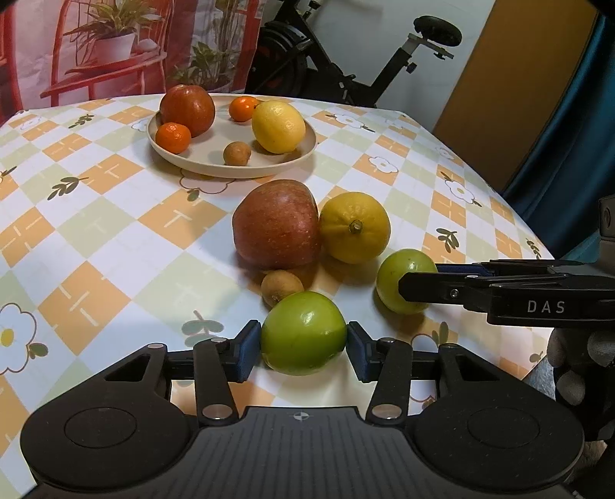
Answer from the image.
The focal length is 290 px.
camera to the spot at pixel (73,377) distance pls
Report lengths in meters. The depth is 0.120 m.
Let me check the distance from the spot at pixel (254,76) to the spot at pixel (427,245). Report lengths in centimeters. About 136.4 cm, straight-line.
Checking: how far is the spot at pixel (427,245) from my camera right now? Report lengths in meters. It's roughly 0.277 m from the lens.
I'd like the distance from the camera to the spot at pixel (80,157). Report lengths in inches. 9.3 in, roughly.
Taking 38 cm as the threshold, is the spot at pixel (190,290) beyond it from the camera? no
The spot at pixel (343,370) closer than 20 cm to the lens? yes
